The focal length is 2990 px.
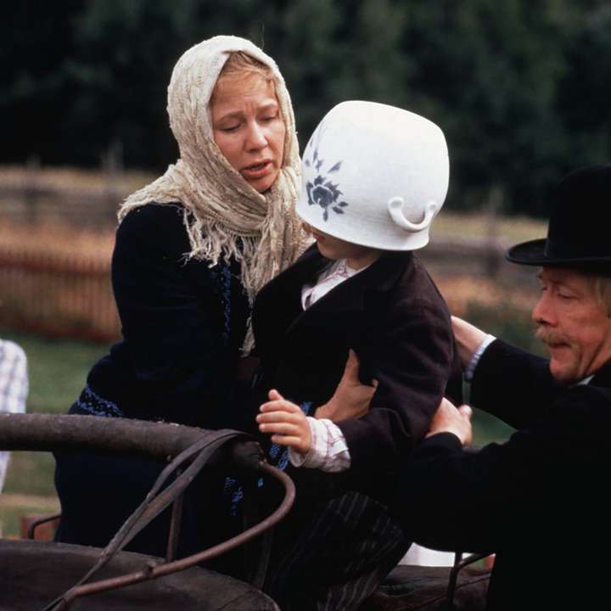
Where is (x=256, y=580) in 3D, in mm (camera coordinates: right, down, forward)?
(-91, 511, 5559)

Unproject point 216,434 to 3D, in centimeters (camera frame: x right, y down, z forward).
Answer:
(-16, 24, 552)

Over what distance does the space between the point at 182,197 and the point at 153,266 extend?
0.83ft

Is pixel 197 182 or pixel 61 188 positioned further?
pixel 61 188

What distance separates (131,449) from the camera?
5.76 meters

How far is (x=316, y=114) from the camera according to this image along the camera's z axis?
77.7 meters

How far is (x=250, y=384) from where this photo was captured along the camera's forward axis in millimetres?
6766

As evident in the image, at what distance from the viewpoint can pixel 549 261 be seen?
539 cm

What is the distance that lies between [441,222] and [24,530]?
49297mm

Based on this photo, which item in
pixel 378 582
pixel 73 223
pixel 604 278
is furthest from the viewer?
pixel 73 223

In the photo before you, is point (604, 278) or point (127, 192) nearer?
point (604, 278)

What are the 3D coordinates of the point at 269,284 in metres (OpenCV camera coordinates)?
(-0.08, -0.05, 6.50)

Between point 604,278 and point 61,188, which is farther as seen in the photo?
point 61,188

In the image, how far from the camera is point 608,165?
544cm

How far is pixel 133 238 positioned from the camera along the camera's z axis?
695 centimetres

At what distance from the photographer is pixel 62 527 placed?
7.23m

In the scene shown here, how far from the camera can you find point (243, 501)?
6219mm

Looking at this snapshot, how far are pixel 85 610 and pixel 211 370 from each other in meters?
1.47

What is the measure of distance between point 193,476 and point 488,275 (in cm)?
3965

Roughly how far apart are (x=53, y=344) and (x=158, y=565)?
1360 inches

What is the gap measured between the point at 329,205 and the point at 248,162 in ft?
3.28

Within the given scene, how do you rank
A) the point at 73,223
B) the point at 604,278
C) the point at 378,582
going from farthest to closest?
the point at 73,223 > the point at 378,582 > the point at 604,278

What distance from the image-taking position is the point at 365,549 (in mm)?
6184
